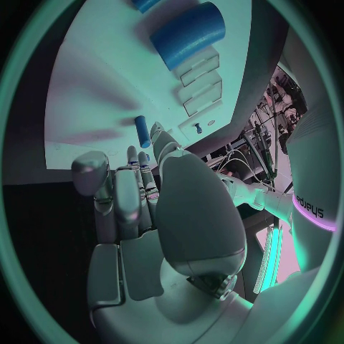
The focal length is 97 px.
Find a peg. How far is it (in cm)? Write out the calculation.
Position in the image: (142, 131)
Opposite edges: (139, 116), (146, 148)
Apparent size = √((146 - 139)² + (148 - 116)²) = 33 px
True size ≈ 4.2 cm
Distance = focal length · true size / apparent size = 97 · 4.2 / 33 = 12.3 cm
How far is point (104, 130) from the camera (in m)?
0.13
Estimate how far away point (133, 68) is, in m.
0.08
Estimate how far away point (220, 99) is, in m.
0.17
